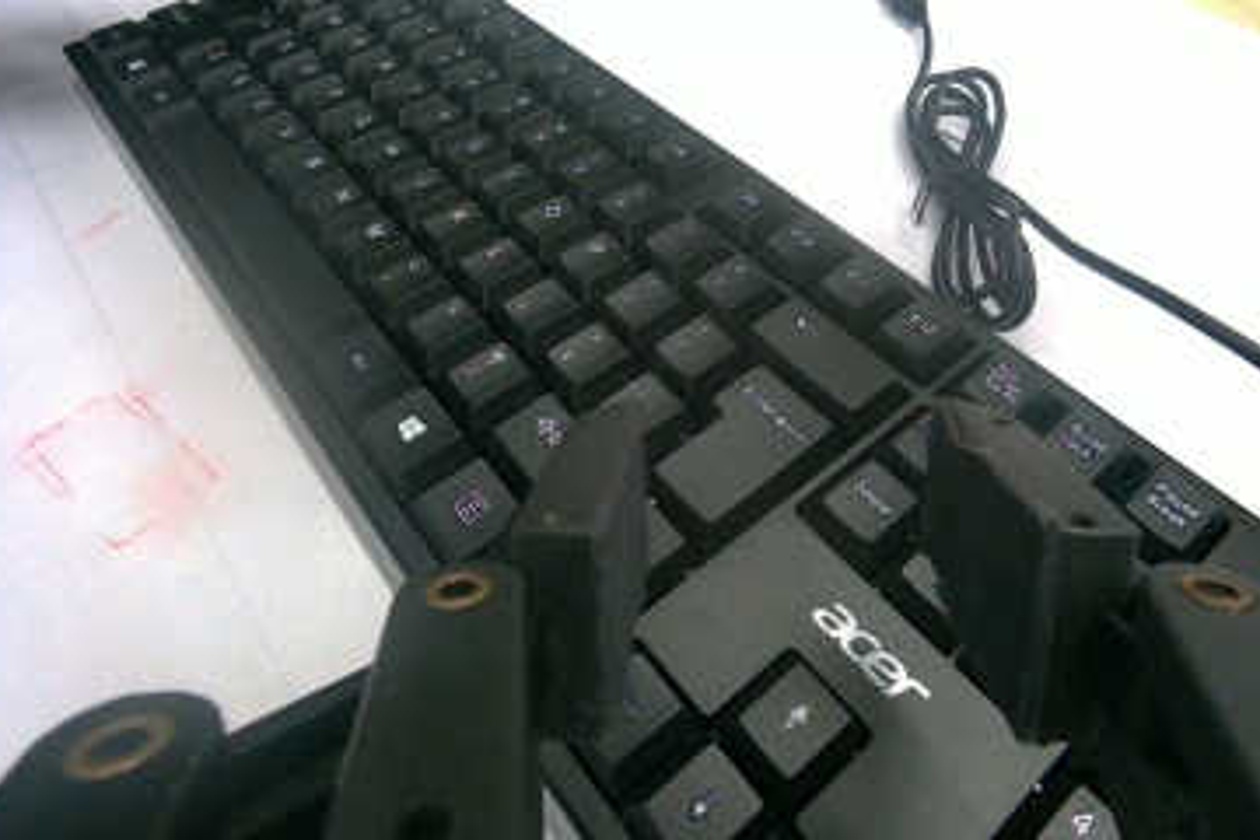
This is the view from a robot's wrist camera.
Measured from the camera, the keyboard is 7 in away.
